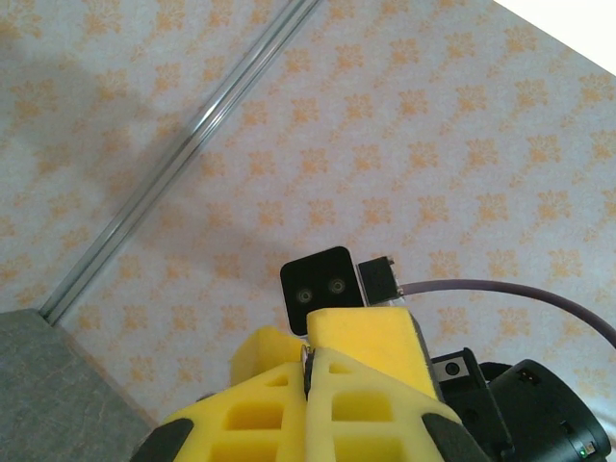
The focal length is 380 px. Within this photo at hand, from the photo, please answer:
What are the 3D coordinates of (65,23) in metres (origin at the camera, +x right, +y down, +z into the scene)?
(-0.249, -0.218, 0.393)

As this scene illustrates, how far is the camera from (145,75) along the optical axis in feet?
1.72

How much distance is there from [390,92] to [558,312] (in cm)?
45.8

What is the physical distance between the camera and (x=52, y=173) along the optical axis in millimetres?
511

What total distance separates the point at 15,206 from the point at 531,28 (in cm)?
83.7

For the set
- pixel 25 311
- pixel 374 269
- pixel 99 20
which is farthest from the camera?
pixel 25 311

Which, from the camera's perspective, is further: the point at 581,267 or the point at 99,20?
the point at 581,267

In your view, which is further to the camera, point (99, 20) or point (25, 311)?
point (25, 311)

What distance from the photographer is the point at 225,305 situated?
2.230 ft

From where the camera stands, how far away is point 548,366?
0.60 m

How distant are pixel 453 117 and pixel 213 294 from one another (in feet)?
1.71

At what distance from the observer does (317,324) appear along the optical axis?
0.341ft

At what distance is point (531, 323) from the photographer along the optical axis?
608 millimetres

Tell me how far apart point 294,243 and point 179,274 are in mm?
220

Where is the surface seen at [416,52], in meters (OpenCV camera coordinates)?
(0.198, -0.315, 0.659)

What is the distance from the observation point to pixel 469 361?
168mm

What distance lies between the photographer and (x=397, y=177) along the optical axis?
2.142ft
